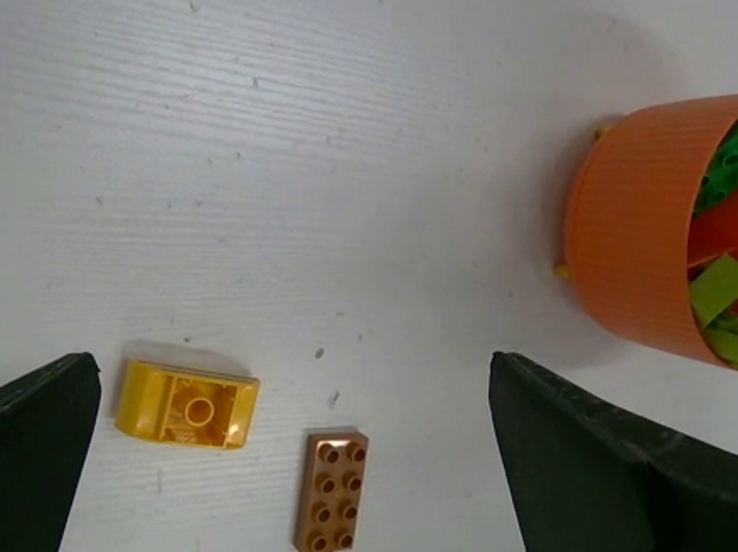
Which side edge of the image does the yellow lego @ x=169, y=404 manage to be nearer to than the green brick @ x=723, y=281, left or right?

left

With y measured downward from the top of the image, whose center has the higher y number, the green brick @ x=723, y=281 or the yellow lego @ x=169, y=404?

the yellow lego

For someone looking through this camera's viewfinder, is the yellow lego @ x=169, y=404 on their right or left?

left

